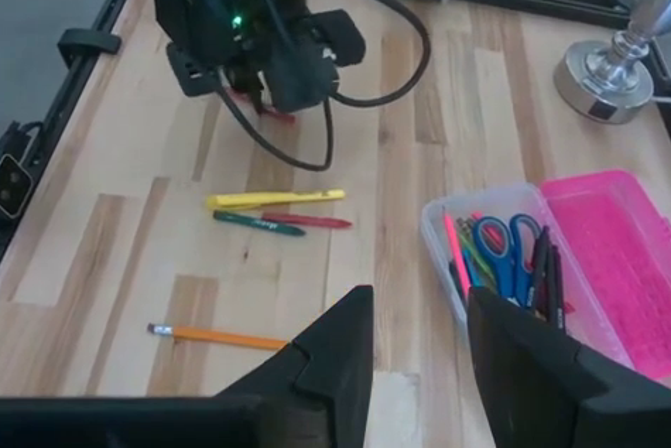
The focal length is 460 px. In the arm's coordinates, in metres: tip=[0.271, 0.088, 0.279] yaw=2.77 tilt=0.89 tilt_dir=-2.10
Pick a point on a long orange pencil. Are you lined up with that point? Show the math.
Long orange pencil: at (189, 334)
Going straight down, the gripper lands at: (321, 431)
Gap right in the picture ≈ -0.115 m
Gap up in the picture ≈ 0.072 m
Picture right, in the arm's axes = (cos(yaw), sin(yaw)) = (cos(2.77), sin(2.77)) = (-0.932, 0.363)
Picture up, in the arm's axes = (-sin(yaw), cos(yaw)) = (-0.363, -0.932)
Move = gap right × picture right + gap up × picture up = -0.115 × (-0.932, 0.363) + 0.072 × (-0.363, -0.932) = (0.081, -0.109) m
New position = tip + move = (0.271, 0.088) + (0.081, -0.109) = (0.352, -0.021) m
Length of the move = √(0.081² + (-0.109)²) = 0.136 m
Lined up (within 0.02 m)? 0.136 ≥ 0.02, so no
